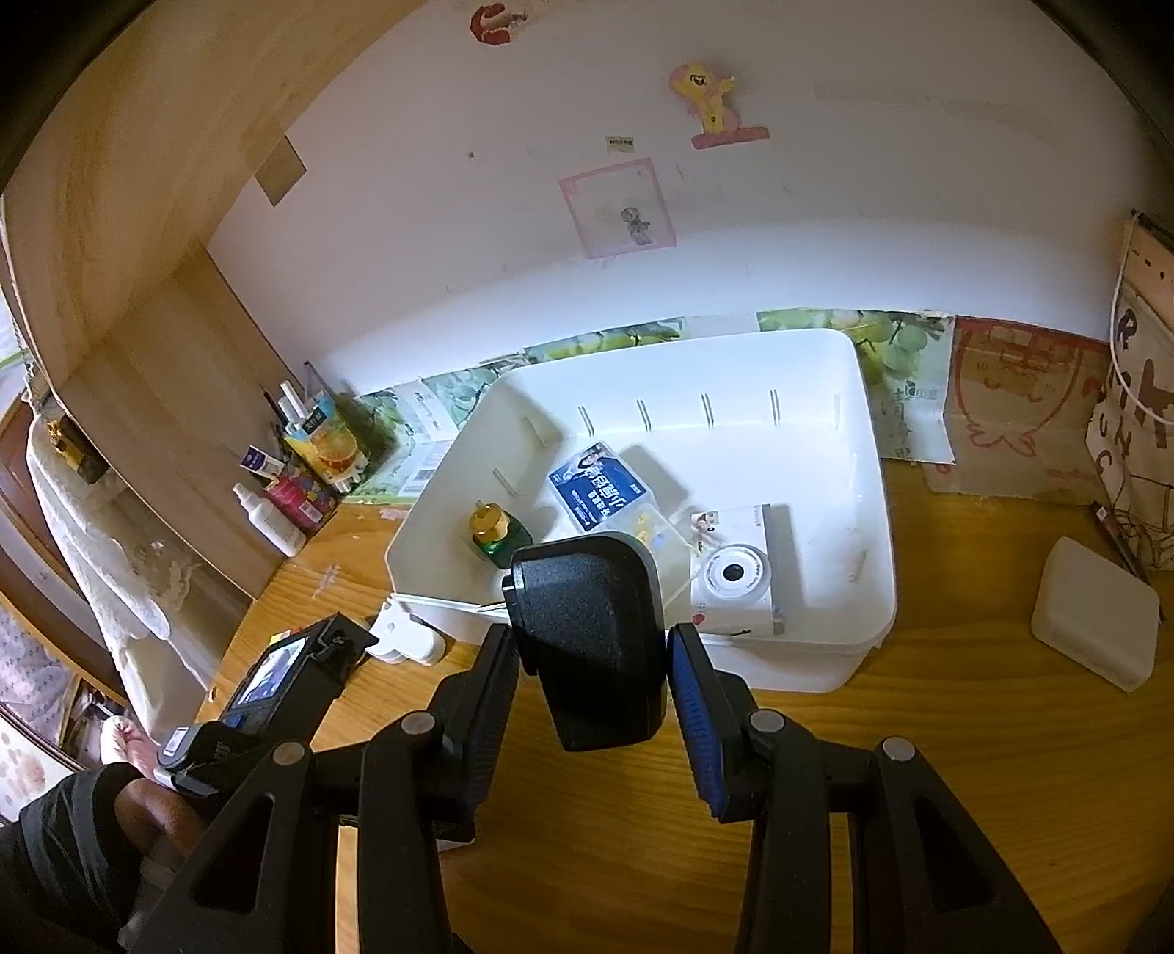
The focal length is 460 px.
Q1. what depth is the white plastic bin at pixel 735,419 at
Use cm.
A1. Approx. 36.9 cm.

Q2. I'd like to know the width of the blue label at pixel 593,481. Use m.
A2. Approx. 0.053 m.

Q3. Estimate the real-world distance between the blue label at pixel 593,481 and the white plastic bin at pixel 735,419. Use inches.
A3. Approx. 5.4 in.

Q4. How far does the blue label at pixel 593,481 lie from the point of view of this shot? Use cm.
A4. Approx. 34.5 cm.

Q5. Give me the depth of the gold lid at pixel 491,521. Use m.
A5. Approx. 0.349 m.

